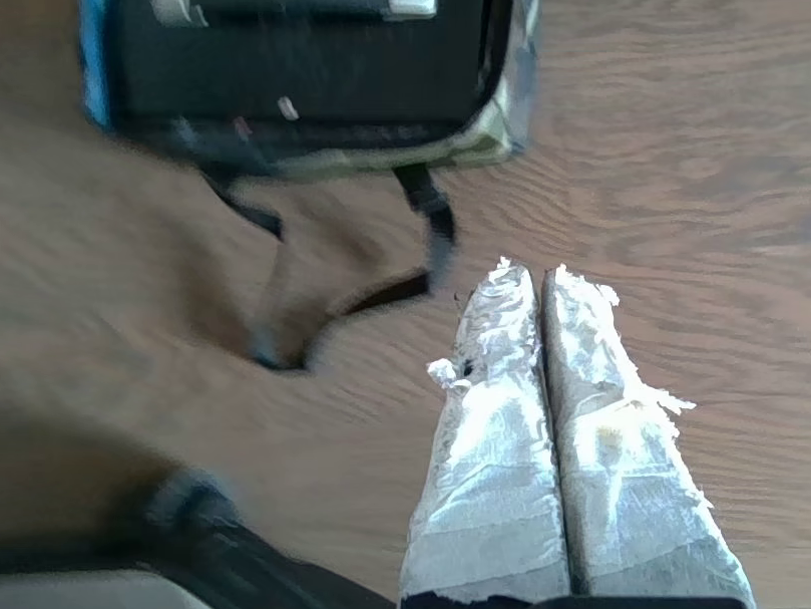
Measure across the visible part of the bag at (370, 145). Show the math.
Actual size ≈ 30.1 cm
Endpoints: (138, 145), (525, 145)
Size in the image = 525 − 138 = 387 px
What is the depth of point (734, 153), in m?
0.550
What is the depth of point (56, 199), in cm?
63.1
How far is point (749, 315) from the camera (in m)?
0.554
